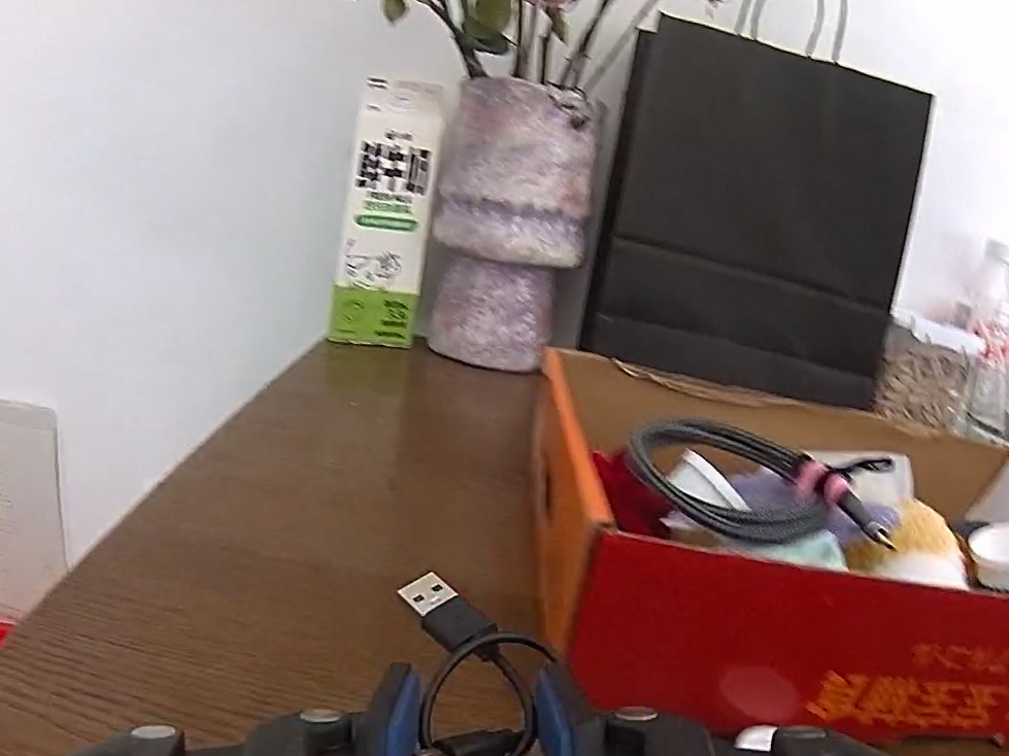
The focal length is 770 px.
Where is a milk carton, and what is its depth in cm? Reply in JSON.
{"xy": [390, 216], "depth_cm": 61.6}
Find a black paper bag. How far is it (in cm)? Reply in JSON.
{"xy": [761, 206], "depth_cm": 57.6}
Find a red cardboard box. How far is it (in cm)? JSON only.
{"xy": [848, 659], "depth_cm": 22.8}
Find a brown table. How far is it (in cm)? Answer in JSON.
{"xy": [240, 567], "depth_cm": 30.4}
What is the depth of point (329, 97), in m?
0.666
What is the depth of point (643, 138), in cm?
56.6
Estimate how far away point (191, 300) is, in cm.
75.4
